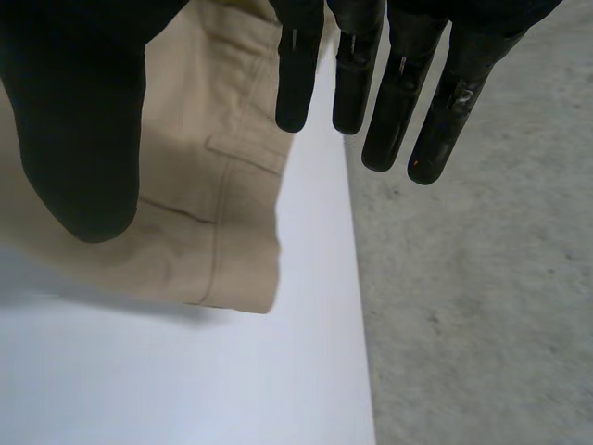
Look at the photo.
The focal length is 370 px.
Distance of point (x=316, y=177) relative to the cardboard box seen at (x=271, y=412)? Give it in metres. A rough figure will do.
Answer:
No cardboard box in view, so I can't say.
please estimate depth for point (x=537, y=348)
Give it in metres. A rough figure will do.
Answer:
0.47 m
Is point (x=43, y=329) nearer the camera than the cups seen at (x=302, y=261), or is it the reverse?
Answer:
I don't see the cups anywhere in the frame.
